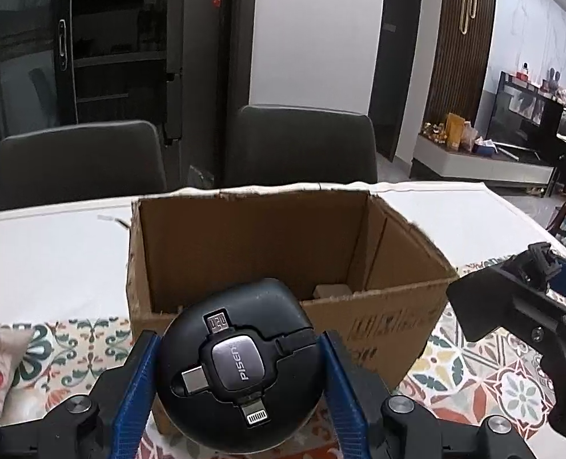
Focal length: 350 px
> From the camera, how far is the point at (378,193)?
726 mm
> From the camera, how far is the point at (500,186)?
2815 mm
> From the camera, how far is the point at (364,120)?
888 mm
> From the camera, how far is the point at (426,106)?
2622 mm
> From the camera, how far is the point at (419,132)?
2749 mm
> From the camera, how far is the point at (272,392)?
91 mm
